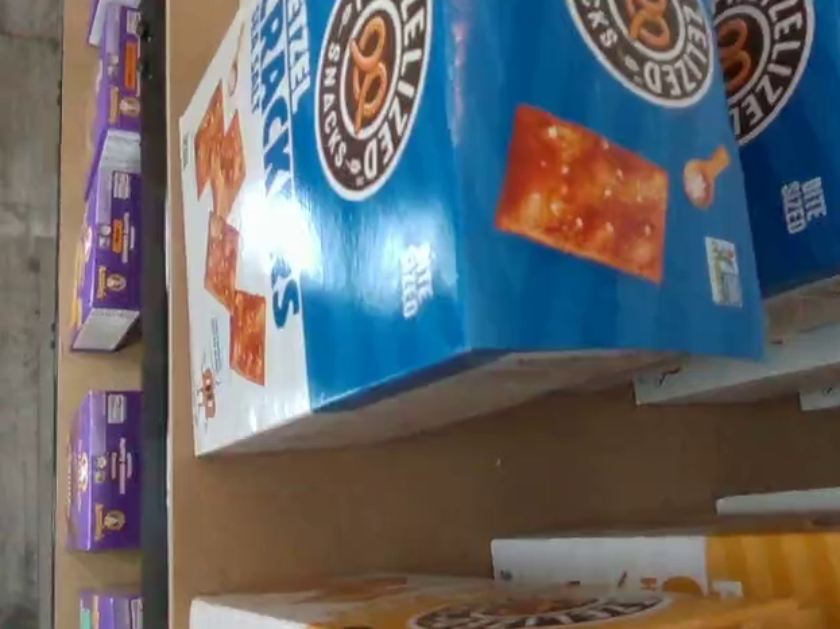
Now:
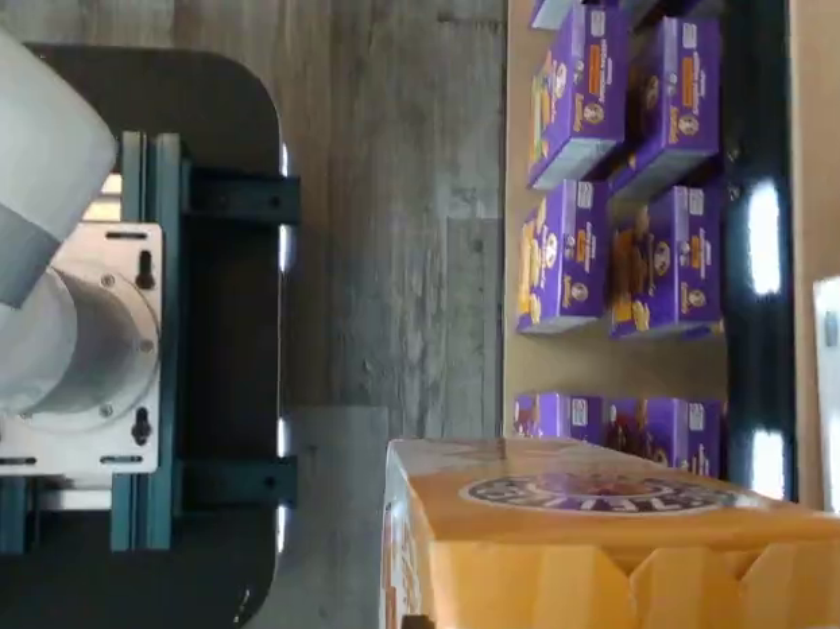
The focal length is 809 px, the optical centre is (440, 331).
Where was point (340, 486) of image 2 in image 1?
out of view
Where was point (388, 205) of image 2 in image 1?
out of view
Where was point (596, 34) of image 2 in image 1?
[132, 29]
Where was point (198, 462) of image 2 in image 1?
out of view
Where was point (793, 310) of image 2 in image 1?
[167, 148]
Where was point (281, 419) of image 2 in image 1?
out of view
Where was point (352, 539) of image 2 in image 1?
out of view
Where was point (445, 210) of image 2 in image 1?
out of view
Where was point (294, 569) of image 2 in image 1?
out of view
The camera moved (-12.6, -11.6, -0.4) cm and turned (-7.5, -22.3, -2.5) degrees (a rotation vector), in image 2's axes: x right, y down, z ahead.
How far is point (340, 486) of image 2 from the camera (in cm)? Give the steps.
Same point in image 1: out of view, so can't triangulate
Depth by eye ≈ 102.2 cm
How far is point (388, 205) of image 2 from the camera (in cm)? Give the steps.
Same point in image 1: out of view, so can't triangulate
Depth by eye ≈ 106.5 cm
